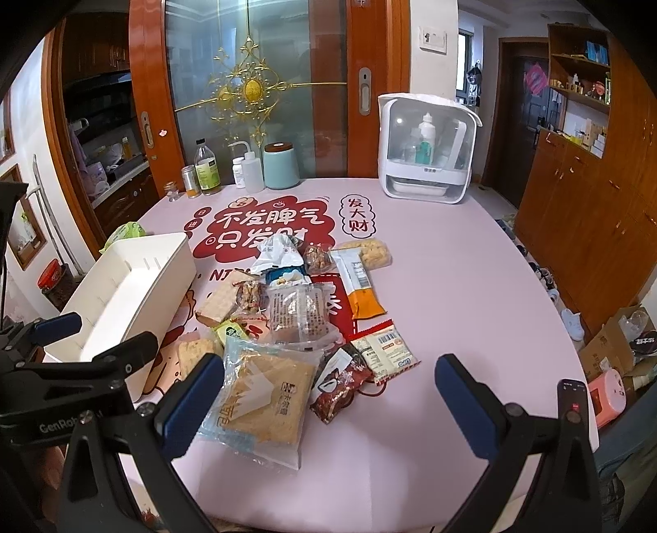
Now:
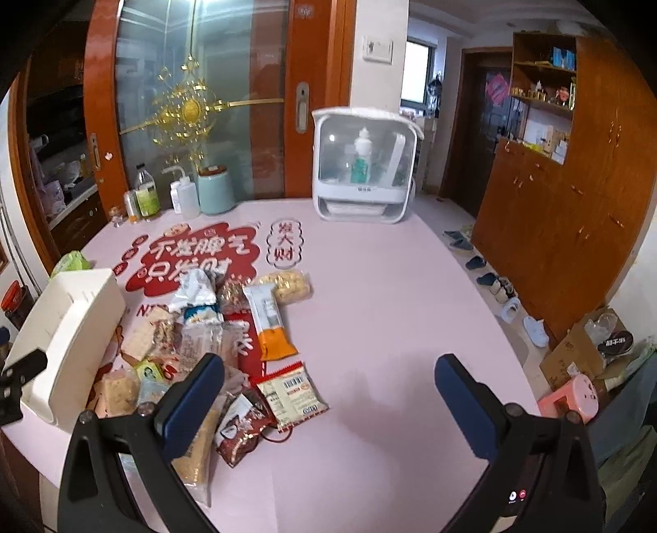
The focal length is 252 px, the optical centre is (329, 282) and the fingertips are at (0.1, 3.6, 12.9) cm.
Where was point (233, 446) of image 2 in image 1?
[331, 401]
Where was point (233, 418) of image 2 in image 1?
[333, 371]
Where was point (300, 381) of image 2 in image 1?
[393, 336]
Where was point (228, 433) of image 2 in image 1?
[326, 388]
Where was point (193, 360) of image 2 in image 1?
[288, 316]
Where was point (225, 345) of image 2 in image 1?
[320, 303]
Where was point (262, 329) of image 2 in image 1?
[354, 289]
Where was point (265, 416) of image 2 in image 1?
[365, 368]
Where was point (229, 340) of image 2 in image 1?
[322, 299]
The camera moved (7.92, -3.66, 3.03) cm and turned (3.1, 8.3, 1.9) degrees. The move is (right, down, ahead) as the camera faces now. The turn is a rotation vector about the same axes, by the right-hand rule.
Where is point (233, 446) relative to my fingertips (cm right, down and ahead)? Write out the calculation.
Same point in image 1: (331, 401)
Lens distortion: too large to triangulate
Estimated depth ≈ 22.5 cm
Right of the camera ≈ -11.0 cm
Down from the camera ≈ 18.7 cm
From the fingertips = (right, down, depth) - fingertips = (-11.0, 18.7, 22.5) - (0.1, 3.6, 12.9) = (-11.1, 15.1, 9.6) cm
Between the fingers? no
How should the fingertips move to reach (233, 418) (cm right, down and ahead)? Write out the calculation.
Same point in image 1: (333, 371)
Lens distortion: too large to triangulate
Estimated depth ≈ 24.8 cm
Right of the camera ≈ -11.2 cm
Down from the camera ≈ 16.0 cm
From the fingertips = (right, down, depth) - fingertips = (-11.2, 16.0, 24.8) - (0.1, 3.6, 12.9) = (-11.3, 12.4, 11.9) cm
Between the fingers? no
